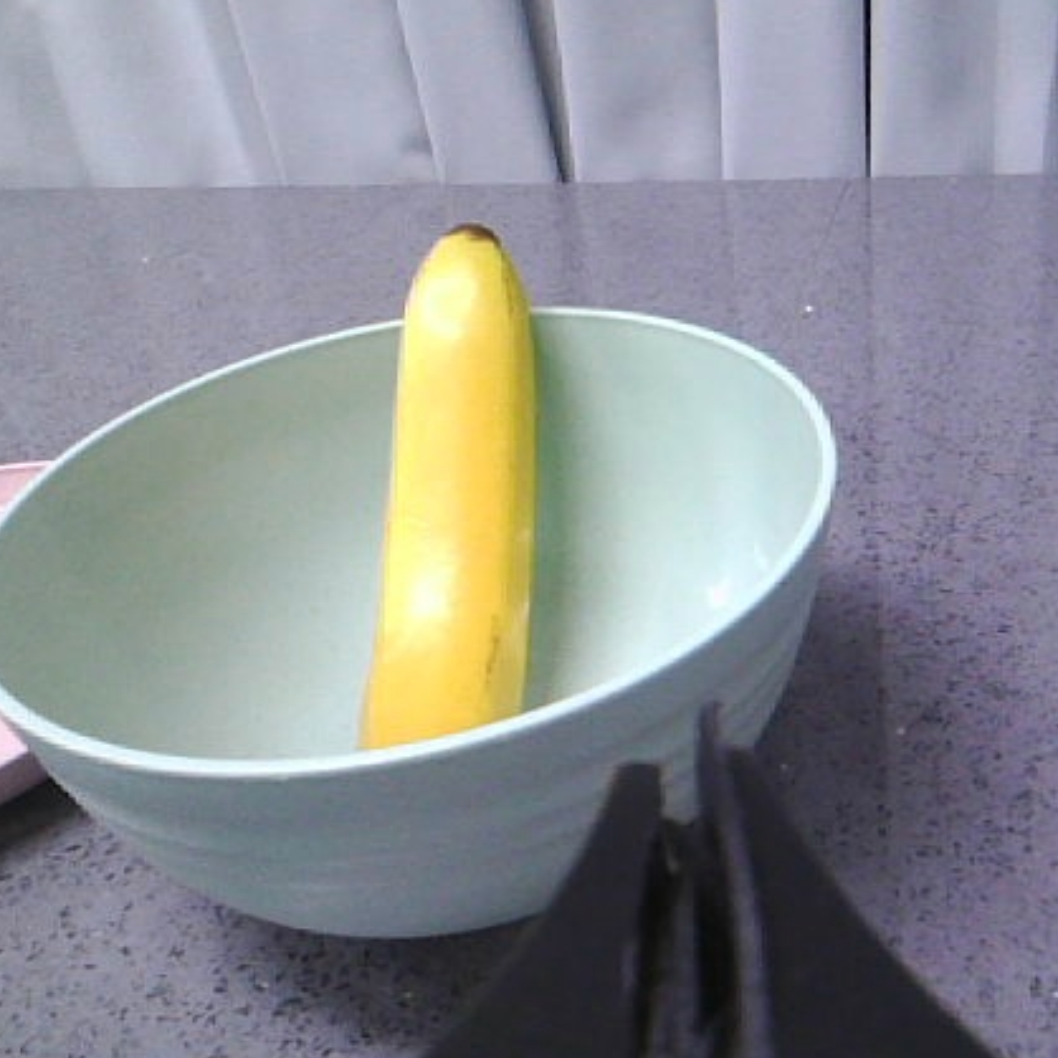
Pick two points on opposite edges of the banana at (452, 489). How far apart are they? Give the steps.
Real size ≈ 3.7 cm
Edges: (391, 483), (532, 498)
Size in pixels = √((532 - 391)² + (498 - 483)²) = 142 px
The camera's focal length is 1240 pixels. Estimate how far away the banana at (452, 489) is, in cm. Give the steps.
Depth = focal length × real size / size in pixels = 1240 × 3.7 / 142 = 32.3 cm
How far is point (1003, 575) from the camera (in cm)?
40.3
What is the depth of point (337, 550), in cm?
38.3
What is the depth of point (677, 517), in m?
0.37
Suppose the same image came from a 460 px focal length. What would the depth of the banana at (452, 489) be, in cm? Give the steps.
Depth = focal length × real size / size in pixels = 460 × 3.7 / 142 = 12.0 cm
